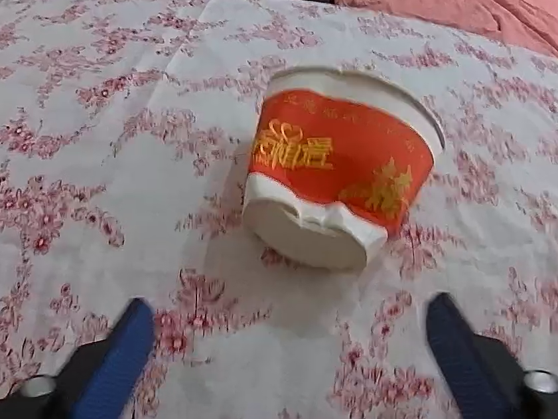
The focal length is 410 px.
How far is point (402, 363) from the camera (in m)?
0.145
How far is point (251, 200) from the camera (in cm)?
15.2
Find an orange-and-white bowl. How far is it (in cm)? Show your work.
Location: (346, 149)
Edges: (253, 148), (418, 189)
Apparent size = √((418 − 253)² + (189 − 148)²) = 170 px
Physical size ≈ 7.1 cm
Depth = focal length × physical size ÷ apparent size = 410 × 7.1 ÷ 170 = 17.1 cm
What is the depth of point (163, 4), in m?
0.325
